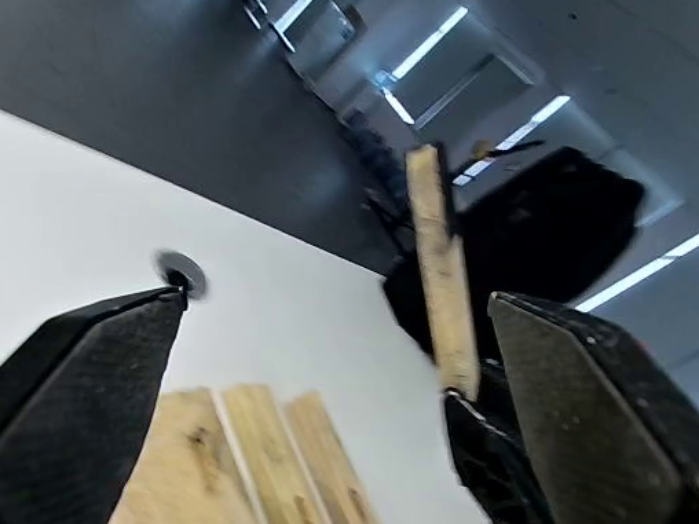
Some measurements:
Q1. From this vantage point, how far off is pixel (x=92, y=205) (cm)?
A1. Roughly 35.2 centimeters from the viewpoint.

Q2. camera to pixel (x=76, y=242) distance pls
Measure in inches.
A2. I'd say 12.3 inches.

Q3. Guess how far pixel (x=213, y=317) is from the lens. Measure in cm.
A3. Looks like 38.1 centimeters.

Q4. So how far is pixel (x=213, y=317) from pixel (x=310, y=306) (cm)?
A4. Around 18.1 centimeters, point to point.

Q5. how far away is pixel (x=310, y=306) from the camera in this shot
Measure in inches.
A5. Close to 21.5 inches.

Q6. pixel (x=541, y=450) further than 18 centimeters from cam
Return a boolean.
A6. false

